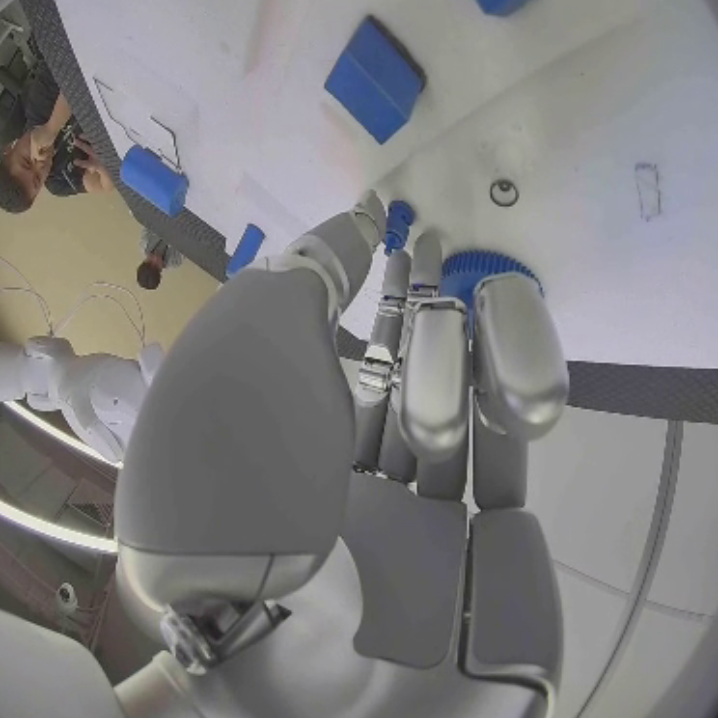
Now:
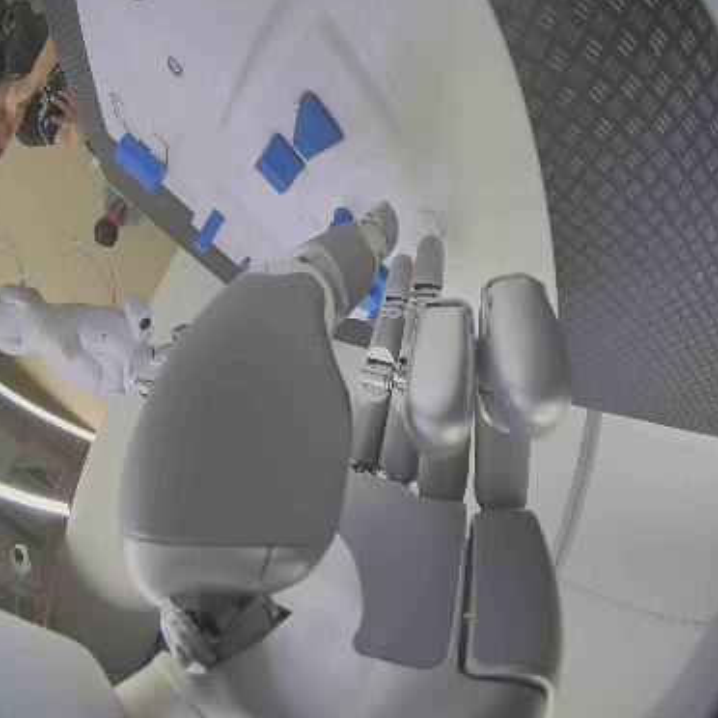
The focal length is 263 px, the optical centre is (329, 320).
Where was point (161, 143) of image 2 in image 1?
[166, 132]
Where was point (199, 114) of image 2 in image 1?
[212, 61]
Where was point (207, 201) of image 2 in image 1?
[240, 214]
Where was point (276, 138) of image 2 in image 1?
[359, 31]
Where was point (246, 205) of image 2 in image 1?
[293, 208]
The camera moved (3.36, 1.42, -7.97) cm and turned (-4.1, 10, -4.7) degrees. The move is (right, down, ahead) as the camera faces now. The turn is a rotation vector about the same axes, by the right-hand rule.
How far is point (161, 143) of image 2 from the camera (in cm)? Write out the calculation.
Same point in image 1: (166, 132)
Lens distortion: too large to triangulate
Estimated depth ≈ 17.6 cm
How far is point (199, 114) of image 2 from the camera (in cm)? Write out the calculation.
Same point in image 1: (212, 61)
Lens distortion: too large to triangulate
Estimated depth ≈ 15.2 cm
